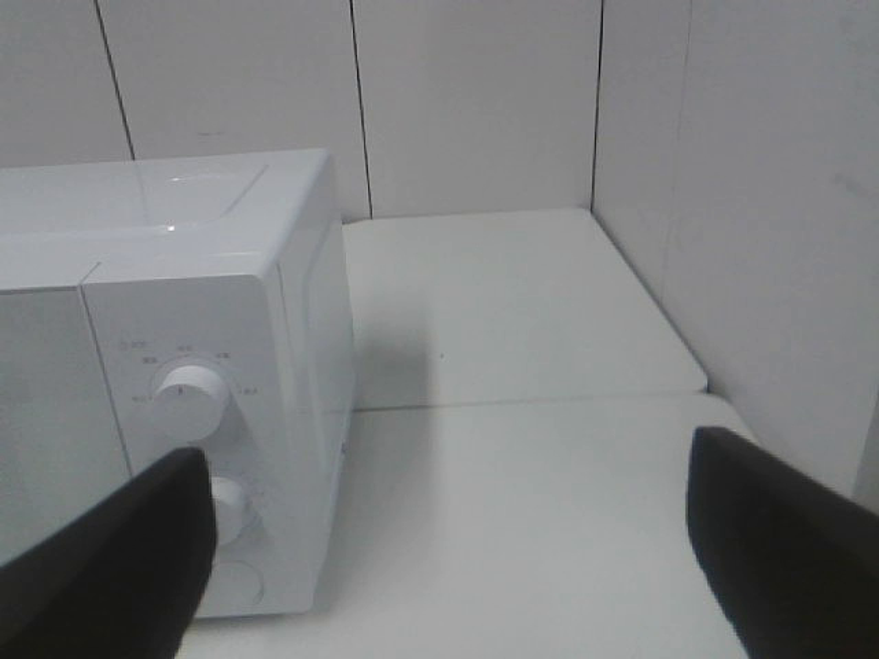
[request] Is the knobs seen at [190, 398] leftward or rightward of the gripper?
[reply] left
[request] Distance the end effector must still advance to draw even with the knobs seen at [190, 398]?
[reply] 15.4 cm
